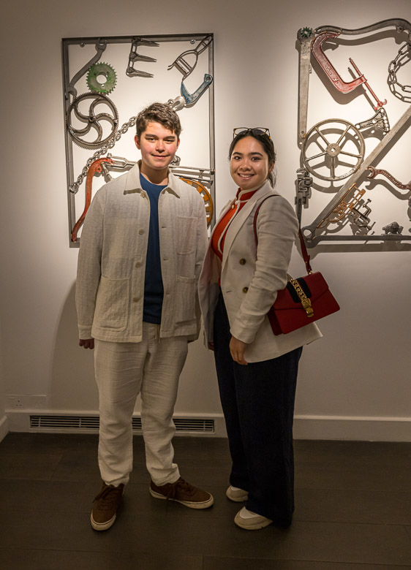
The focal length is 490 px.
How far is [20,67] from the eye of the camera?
2385 mm

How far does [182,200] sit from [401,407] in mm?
1638

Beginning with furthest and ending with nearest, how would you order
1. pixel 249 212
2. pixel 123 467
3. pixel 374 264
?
pixel 374 264, pixel 123 467, pixel 249 212

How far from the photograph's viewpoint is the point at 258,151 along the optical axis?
5.61 feet

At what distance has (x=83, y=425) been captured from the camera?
2.71m

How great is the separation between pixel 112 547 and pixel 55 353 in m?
1.14

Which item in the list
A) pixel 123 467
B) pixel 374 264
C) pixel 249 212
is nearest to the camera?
pixel 249 212

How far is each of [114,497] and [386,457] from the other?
1367mm

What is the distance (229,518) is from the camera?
1995mm

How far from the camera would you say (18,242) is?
256 centimetres

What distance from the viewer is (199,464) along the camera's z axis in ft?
7.91

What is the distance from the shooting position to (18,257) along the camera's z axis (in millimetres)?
2576

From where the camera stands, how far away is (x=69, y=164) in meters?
2.44

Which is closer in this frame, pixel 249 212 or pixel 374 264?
pixel 249 212

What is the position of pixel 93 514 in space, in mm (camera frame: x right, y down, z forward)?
(-443, 911, 1950)

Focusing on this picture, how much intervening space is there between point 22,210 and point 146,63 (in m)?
0.96

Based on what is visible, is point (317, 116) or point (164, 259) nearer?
point (164, 259)

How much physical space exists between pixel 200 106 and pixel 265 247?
1.07 m

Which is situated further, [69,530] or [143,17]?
[143,17]

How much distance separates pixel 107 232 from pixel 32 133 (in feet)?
3.05

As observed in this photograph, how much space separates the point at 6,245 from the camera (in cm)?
257

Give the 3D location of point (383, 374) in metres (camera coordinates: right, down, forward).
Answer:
(0.94, 0.47, 2.59)

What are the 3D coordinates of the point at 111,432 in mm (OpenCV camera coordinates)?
(-381, 601, 1990)
